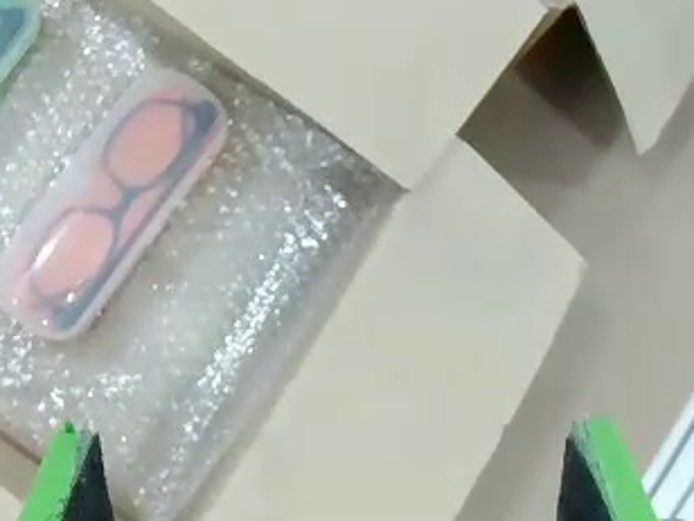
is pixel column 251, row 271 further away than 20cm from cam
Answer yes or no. Yes.
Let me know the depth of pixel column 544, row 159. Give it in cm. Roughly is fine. Around 49cm.
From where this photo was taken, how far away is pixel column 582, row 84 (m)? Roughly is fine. Around 0.50m.
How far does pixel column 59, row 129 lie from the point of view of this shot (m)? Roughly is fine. Around 0.45m.
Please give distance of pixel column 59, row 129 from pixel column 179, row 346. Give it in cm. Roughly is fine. Around 14cm.
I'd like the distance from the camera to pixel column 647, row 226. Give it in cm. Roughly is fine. Around 49cm.
